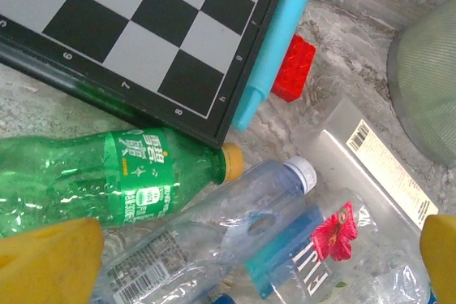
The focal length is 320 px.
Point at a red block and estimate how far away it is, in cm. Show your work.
Location: (288, 86)
Edges: (283, 99), (306, 42)
Size in the image = √((306 - 283)² + (99 - 42)²) = 61 px
True size ≈ 6.4 cm
Distance = focal length · true size / size in the image = 320 · 6.4 / 61 = 33.6 cm
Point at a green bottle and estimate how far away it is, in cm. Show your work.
Location: (120, 177)
Edges: (110, 133), (120, 224)
Size in the image = √((120 - 110)² + (224 - 133)²) = 92 px
True size ≈ 5.5 cm
Distance = focal length · true size / size in the image = 320 · 5.5 / 92 = 19.1 cm
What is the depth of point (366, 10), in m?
0.424
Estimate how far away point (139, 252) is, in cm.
19.4
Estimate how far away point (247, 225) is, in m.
0.223
